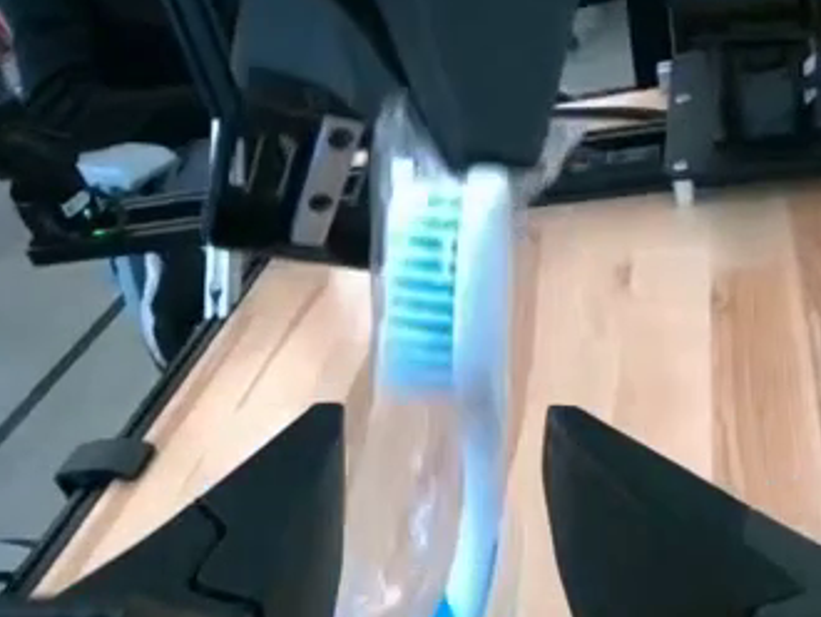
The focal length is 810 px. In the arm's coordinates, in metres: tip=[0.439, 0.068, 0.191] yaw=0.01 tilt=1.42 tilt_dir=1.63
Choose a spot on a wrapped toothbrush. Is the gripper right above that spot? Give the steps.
Wrapped toothbrush: at (436, 473)
Spot straight below the gripper: (446, 436)
Offset right in the image: about -0.003 m
Offset up in the image: about -0.001 m
Image right, in the arm's axes = (cos(yaw), sin(yaw)) = (cos(0.01), sin(0.01)) = (1.000, 0.010)
Image up, in the arm's axes = (-sin(yaw), cos(yaw)) = (-0.010, 1.000)
Move = offset right * image right + offset up * image up = -0.003 * (1.000, 0.010) + (-0.001) * (-0.010, 1.000) = (-0.003, -0.001) m
New position = tip + move = (0.439, 0.068) + (-0.003, -0.001) = (0.436, 0.067) m
Length of the move = sqrt((-0.003)^2 + (-0.001)^2) = 0.003 m
Lined up (within 0.02 m)? 0.003 < 0.02, so yes
